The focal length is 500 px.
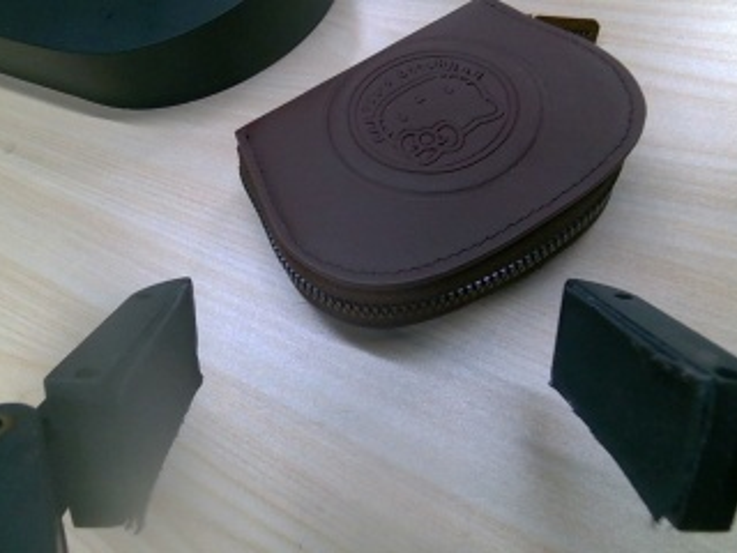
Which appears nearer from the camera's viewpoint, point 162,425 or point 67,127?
point 162,425

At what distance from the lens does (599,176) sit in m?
0.126

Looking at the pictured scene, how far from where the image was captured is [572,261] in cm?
14.6

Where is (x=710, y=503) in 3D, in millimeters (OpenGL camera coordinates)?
(45, -30, -69)

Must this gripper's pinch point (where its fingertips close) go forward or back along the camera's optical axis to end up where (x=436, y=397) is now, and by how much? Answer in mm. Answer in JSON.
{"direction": "forward", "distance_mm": 21}

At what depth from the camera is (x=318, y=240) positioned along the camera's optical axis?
0.425 feet

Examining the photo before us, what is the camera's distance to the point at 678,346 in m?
0.073

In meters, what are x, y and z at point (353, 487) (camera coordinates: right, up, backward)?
(-0.004, -0.053, -0.126)

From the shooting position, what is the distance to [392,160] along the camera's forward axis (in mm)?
138

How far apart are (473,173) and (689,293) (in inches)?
2.56

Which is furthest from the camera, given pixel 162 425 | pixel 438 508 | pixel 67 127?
pixel 67 127

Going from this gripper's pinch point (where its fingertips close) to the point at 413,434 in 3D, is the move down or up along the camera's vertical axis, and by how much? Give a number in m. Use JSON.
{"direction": "down", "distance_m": 0.034}

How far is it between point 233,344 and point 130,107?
5.06 inches

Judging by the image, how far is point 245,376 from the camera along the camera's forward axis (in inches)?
5.68

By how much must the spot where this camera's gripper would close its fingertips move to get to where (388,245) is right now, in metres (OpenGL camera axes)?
(0.004, 0.014, -0.013)

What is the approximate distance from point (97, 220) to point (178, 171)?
0.036m

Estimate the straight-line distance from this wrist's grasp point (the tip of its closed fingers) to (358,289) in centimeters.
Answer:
1.2

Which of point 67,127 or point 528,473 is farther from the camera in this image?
point 67,127

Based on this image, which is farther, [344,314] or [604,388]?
[344,314]

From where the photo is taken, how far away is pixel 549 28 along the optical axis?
153 mm

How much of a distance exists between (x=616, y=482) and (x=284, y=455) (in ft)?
0.263

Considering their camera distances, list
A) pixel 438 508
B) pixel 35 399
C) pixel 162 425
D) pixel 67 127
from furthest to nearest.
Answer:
pixel 67 127, pixel 35 399, pixel 438 508, pixel 162 425

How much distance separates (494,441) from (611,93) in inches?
3.78

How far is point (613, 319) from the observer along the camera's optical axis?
82mm

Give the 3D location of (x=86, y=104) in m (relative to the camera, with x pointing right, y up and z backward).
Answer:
(-0.128, 0.078, -0.218)

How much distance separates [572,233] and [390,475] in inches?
3.09

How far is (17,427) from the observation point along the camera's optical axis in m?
0.058
